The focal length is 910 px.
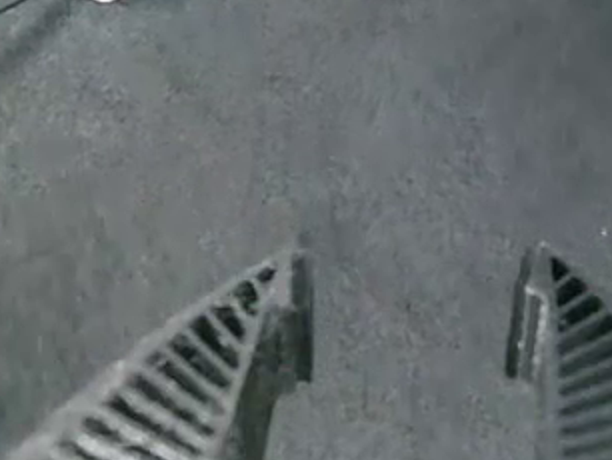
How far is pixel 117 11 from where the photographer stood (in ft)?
0.73

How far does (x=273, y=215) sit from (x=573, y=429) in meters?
0.12

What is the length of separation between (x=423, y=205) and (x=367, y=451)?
0.180 feet

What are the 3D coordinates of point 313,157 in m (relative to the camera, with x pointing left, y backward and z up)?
(-0.002, -0.206, 0.017)

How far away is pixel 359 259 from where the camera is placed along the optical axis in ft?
0.66

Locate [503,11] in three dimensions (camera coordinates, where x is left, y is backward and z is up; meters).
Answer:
(-0.042, -0.189, 0.047)

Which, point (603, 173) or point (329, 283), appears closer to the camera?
point (603, 173)

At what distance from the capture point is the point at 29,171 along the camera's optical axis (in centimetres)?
23.3

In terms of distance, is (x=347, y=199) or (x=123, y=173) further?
(x=123, y=173)

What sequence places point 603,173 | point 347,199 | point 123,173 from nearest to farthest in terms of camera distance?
point 603,173, point 347,199, point 123,173

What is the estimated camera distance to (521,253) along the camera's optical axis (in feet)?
0.62

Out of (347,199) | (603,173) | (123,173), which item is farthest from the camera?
(123,173)

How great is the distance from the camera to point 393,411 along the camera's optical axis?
0.20 metres

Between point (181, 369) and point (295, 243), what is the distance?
10.3cm

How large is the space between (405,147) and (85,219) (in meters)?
0.08

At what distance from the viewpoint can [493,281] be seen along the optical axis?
7.54 inches

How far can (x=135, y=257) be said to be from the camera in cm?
22.3

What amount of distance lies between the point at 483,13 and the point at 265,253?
73 millimetres

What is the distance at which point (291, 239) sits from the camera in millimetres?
208

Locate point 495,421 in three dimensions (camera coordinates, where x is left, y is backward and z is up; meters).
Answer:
(-0.040, -0.192, -0.040)

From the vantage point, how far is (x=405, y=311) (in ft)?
0.65

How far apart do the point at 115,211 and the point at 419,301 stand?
0.08m

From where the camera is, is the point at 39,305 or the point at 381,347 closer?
the point at 381,347
